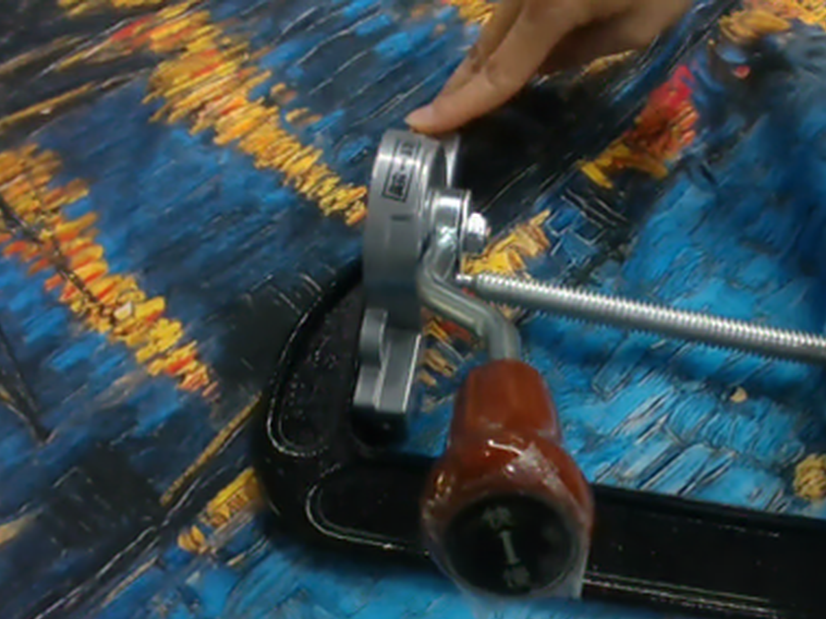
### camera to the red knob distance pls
0.219 meters

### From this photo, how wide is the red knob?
0.036 meters

